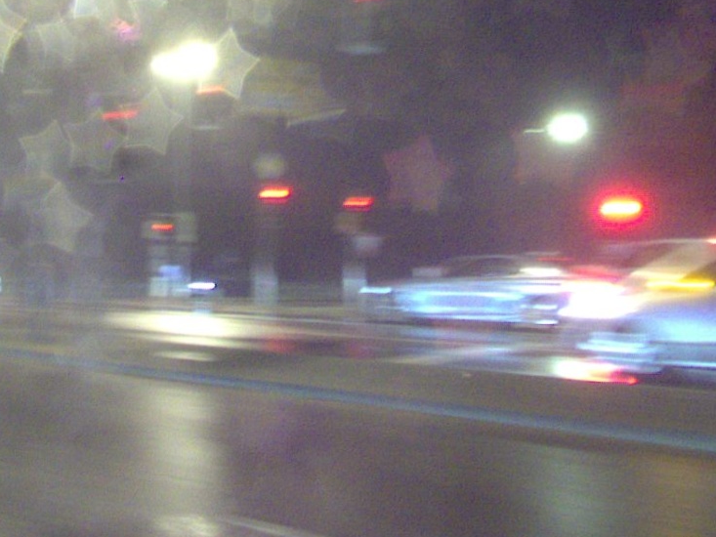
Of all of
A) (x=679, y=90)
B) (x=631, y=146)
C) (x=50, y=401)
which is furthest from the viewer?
(x=679, y=90)

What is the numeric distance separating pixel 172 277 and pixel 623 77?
1751 centimetres

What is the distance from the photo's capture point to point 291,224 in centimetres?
2806

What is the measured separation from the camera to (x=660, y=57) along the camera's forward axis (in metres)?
36.2

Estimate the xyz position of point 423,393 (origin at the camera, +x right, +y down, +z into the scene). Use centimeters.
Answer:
(53, 107, 888)

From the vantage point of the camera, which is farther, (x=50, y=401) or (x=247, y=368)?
(x=247, y=368)

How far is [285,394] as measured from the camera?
371 inches

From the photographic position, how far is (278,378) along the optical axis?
982cm

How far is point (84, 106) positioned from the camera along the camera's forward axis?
12913 millimetres

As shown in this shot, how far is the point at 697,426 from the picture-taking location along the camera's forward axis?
24.9 ft

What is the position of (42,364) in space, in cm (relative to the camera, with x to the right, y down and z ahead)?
(-395, 119, 1182)

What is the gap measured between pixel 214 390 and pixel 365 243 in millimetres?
22098

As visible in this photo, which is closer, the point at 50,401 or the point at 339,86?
the point at 50,401

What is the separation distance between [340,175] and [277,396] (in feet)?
64.0

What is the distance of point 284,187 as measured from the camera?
27744 millimetres

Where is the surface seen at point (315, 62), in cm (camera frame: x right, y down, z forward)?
(-129, -572, 2822)

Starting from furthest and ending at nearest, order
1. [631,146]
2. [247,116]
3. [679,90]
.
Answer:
[679,90] > [631,146] > [247,116]

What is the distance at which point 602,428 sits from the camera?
7930 mm

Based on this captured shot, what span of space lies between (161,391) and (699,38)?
1219 inches

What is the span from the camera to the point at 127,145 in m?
12.8

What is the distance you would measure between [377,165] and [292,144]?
436 cm

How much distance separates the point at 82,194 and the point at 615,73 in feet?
92.2
